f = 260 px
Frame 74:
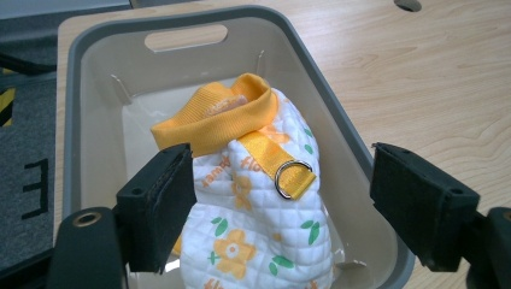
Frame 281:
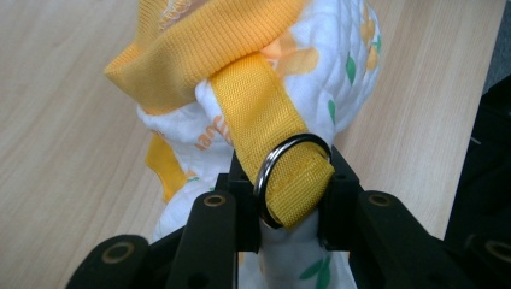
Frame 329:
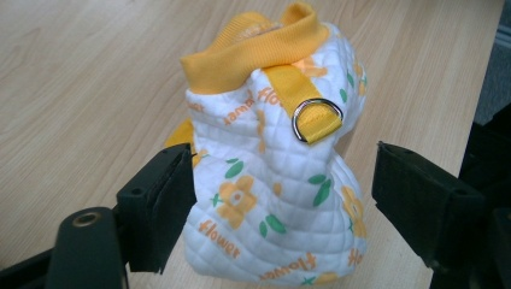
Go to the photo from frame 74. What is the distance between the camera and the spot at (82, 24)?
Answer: 0.359 m.
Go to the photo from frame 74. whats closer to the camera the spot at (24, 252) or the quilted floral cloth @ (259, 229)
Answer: The quilted floral cloth @ (259, 229).
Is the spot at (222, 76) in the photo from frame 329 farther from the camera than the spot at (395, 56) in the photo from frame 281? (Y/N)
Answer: N.
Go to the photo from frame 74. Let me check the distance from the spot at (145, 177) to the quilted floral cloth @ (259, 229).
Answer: 0.115 m.
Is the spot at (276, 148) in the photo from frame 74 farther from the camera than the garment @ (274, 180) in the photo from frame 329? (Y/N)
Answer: Y.
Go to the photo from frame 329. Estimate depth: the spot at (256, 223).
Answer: 0.139 m.
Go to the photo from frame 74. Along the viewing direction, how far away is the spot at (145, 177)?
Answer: 0.074 m.
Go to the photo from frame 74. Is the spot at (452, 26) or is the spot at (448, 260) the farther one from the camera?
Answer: The spot at (452, 26).
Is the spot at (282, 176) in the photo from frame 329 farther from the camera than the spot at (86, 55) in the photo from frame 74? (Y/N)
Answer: N.
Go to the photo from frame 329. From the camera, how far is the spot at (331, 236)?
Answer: 0.127 m.
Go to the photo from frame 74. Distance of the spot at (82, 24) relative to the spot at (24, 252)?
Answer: 0.739 m.
